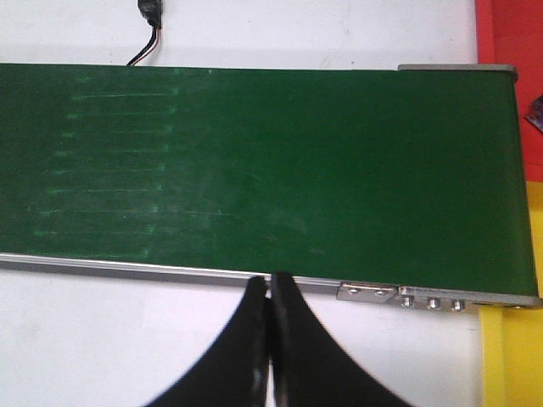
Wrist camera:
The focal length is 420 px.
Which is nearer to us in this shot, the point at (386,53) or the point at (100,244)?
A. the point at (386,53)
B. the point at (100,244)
B
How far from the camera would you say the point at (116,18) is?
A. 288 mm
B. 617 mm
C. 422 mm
C
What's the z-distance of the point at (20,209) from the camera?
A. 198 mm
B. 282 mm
B
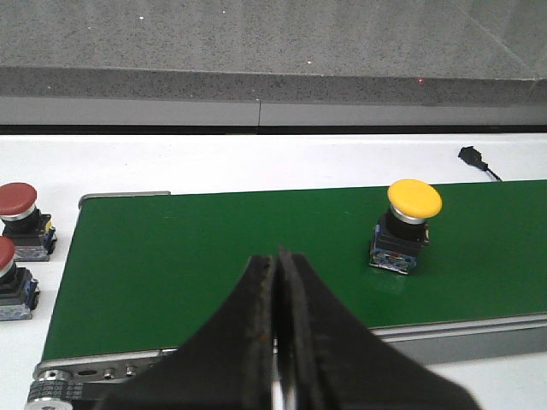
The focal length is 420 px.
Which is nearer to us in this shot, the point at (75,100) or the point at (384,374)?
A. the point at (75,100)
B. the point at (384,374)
B
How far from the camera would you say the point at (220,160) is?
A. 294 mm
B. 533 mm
B
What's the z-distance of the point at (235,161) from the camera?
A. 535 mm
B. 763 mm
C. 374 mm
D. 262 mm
A
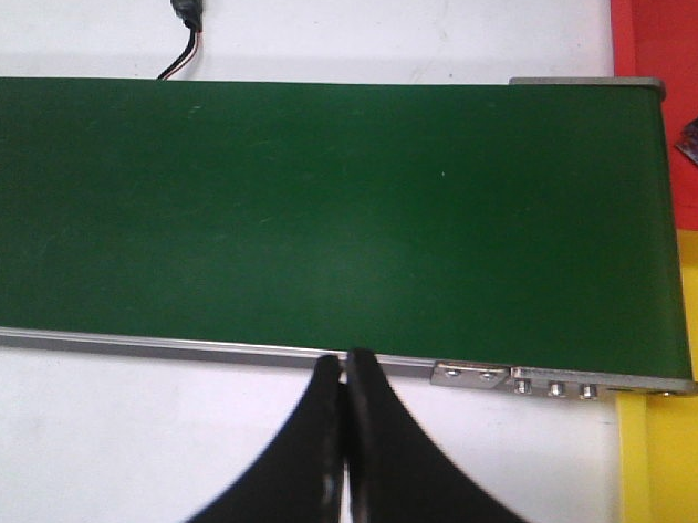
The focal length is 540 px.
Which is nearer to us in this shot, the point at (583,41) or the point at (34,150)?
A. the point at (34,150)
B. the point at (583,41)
A
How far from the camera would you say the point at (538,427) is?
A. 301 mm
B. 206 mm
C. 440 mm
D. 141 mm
A
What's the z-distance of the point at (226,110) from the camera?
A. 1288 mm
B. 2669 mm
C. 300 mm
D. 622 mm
C
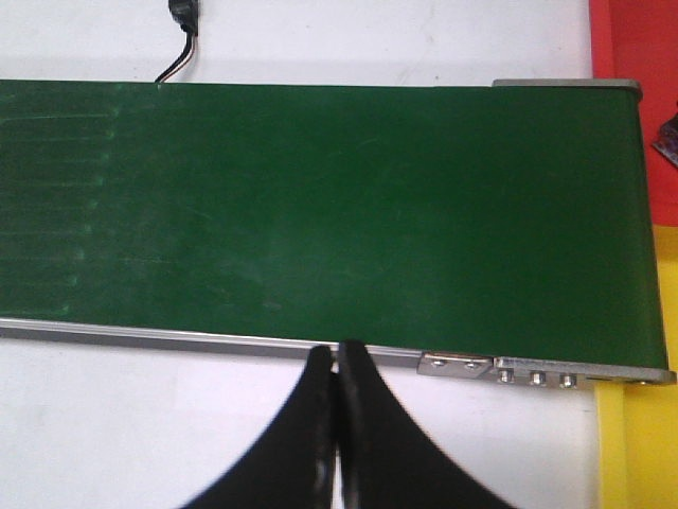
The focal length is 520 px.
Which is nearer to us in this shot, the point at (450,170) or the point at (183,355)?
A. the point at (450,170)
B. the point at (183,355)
A
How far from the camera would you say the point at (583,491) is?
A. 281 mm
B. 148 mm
A
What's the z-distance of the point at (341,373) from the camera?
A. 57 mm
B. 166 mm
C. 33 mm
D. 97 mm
D
